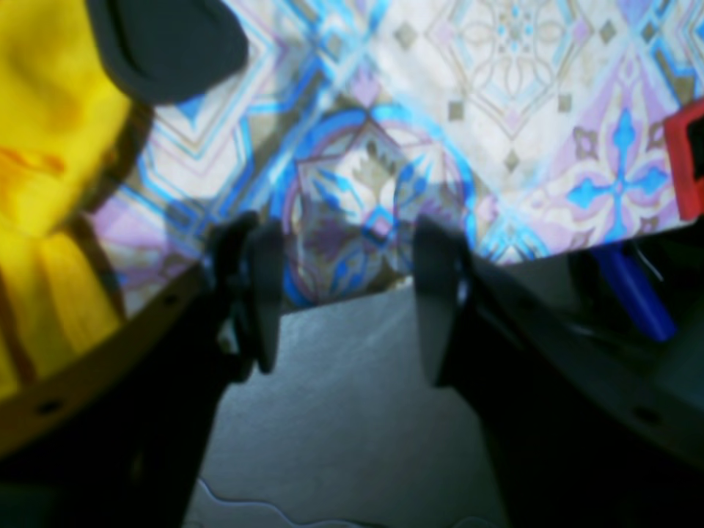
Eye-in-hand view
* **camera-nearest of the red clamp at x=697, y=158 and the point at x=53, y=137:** The point at x=53, y=137.
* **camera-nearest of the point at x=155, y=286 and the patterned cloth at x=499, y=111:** The point at x=155, y=286.
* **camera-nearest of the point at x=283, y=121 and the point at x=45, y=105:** The point at x=45, y=105.
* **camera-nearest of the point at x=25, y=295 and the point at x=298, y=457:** The point at x=25, y=295.
